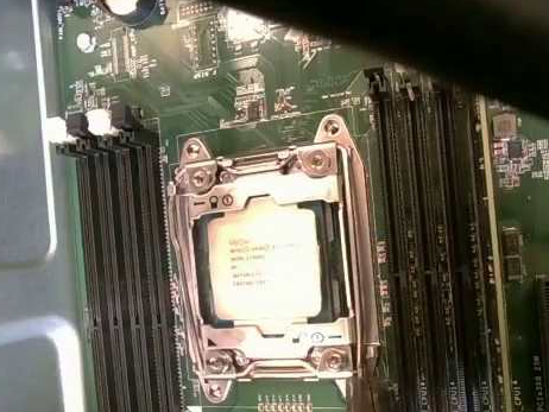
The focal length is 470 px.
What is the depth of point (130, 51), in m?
0.19
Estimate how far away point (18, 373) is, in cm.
17.5
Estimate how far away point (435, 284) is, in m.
0.16
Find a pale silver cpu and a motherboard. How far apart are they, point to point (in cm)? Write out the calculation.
Pale silver cpu: pixel (272, 236), depth: about 16.5 cm
Motherboard: pixel (496, 317), depth: about 15.4 cm
Offset in the image plane: about 7.9 cm
Depth offset = 16.5 - 15.4 = 1.1 cm
Total distance = sqrt(offset in the image plane^2 + depth offset^2) = sqrt(7.9^2 + 1.1^2) = 8.0 cm
